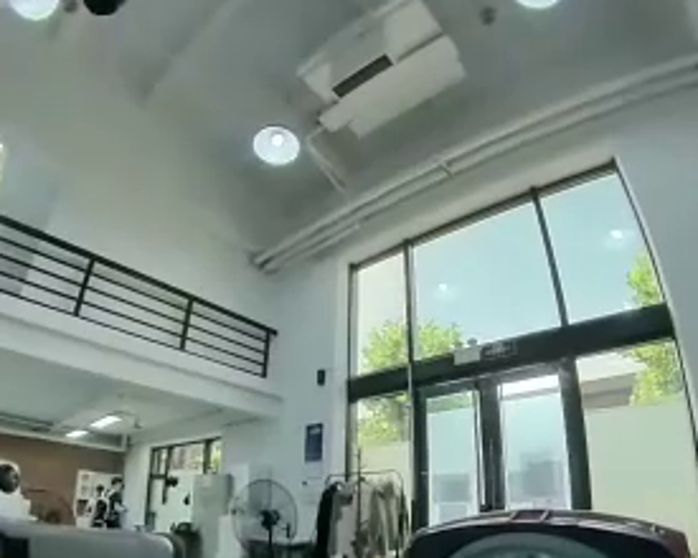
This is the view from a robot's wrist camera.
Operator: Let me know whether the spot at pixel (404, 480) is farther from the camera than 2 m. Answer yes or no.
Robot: Yes.
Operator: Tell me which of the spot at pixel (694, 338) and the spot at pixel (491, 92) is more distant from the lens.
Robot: The spot at pixel (491, 92) is deeper.
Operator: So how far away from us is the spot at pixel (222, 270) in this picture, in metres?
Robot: Approximately 5.32 m.
